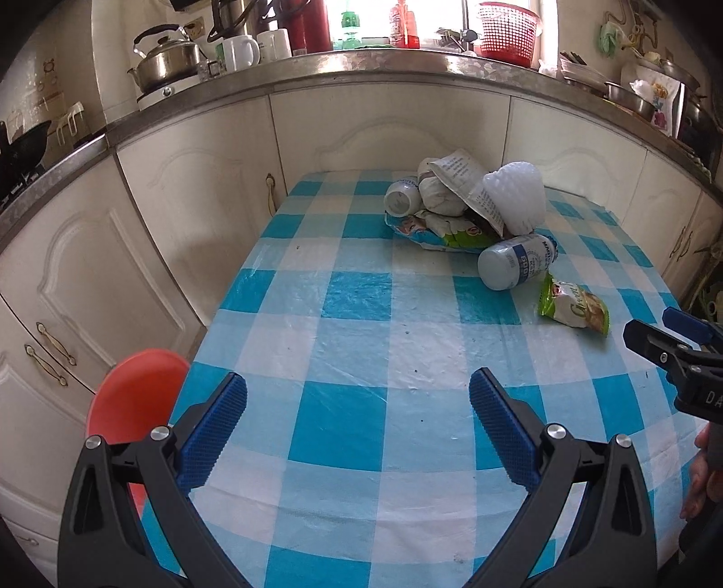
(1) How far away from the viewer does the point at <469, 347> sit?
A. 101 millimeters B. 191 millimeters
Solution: B. 191 millimeters
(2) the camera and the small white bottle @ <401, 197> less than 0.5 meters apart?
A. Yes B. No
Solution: A. Yes
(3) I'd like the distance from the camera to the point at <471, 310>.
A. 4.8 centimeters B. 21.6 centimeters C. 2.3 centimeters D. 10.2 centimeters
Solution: B. 21.6 centimeters
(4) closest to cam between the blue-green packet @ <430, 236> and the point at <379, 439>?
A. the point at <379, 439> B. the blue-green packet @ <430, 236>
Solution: A. the point at <379, 439>
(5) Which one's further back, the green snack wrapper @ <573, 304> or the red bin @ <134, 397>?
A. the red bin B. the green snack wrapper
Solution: A. the red bin
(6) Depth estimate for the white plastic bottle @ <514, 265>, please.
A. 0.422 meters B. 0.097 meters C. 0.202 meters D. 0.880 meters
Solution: C. 0.202 meters
